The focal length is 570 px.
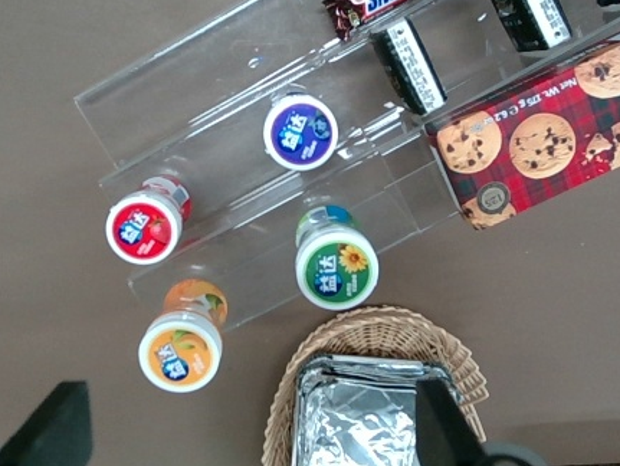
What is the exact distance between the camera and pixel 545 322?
2.096 ft

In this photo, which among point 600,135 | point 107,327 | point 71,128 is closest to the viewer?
point 600,135

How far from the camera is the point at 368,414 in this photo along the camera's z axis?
0.59m

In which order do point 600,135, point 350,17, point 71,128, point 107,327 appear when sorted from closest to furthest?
point 600,135, point 350,17, point 71,128, point 107,327

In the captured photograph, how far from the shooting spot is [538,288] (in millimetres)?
625

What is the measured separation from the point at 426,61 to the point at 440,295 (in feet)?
0.96

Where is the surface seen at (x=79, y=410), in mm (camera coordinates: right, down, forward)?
(-54, 41, 136)

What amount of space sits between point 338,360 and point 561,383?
0.867ft

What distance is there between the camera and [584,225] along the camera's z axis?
60.6 centimetres

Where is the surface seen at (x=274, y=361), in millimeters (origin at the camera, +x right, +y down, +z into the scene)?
(-40, 141, 637)

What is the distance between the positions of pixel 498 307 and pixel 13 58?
55.5 cm

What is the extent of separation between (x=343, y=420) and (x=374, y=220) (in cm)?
20.3

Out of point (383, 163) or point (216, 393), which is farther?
point (216, 393)

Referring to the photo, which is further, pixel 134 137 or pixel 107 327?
pixel 107 327

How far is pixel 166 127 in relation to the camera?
1.821ft

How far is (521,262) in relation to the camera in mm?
615

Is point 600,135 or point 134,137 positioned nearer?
point 600,135

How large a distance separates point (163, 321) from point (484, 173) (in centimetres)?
24.6

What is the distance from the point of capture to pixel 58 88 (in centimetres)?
54.3

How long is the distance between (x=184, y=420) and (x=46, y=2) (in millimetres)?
459

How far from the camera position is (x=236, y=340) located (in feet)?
2.06

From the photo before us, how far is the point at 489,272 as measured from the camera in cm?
61.7

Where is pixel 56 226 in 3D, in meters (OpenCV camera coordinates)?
(-0.261, -0.007, 0.583)
